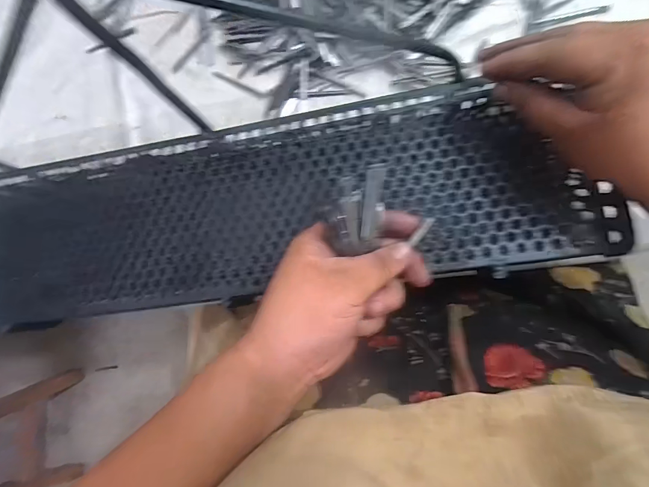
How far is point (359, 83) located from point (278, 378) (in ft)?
0.962

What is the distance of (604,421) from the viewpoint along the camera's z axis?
0.629 feet

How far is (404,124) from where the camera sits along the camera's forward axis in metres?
0.284

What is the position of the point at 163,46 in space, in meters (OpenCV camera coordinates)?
(-0.182, -0.223, 0.406)

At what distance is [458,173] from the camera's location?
276 mm

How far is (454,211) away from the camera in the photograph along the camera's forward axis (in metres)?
0.272

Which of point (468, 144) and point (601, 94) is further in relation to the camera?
point (468, 144)

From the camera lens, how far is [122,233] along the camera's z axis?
318mm

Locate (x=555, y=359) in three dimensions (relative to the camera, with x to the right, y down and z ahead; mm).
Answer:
(167, 84, 259)

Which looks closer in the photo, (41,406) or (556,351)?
(556,351)

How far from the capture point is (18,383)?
3.341 feet

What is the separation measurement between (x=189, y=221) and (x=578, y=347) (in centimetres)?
32.4

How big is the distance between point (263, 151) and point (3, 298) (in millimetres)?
289

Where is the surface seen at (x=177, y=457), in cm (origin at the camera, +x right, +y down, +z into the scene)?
(-8.8, 12.8, 21.4)

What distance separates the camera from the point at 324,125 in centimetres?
29.6

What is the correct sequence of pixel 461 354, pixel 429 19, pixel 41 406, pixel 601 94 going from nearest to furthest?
pixel 601 94
pixel 461 354
pixel 429 19
pixel 41 406

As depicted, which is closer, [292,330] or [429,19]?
[292,330]

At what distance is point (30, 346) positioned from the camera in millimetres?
1018

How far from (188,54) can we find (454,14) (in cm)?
28.4

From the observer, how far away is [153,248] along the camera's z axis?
0.312 m

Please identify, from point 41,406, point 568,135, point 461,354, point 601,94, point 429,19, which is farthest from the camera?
point 41,406

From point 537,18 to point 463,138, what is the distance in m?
0.175
